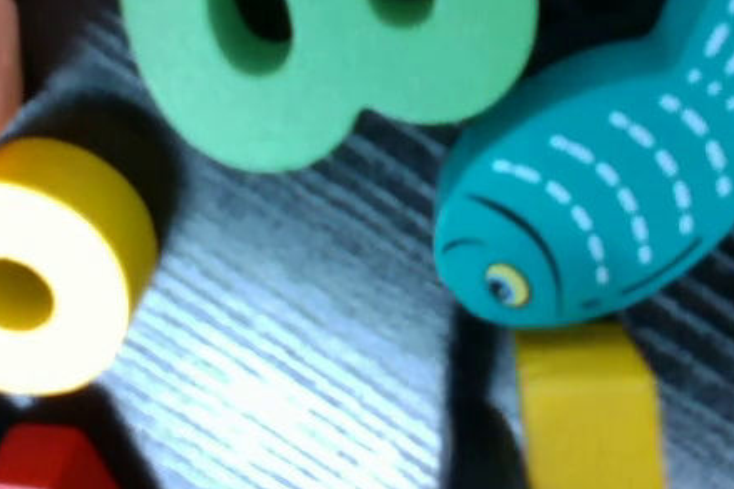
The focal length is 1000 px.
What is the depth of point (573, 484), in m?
0.096
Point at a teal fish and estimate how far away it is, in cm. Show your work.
Position in the image: (611, 171)
Endpoints: (550, 68), (695, 262)
Apparent size = √((695 − 550)² + (262 − 68)²) = 242 px
Actual size ≈ 2.2 cm
Depth = focal length × actual size / apparent size = 1000 × 2.2 / 242 = 9.1 cm
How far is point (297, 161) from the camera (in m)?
0.092
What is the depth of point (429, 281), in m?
0.108
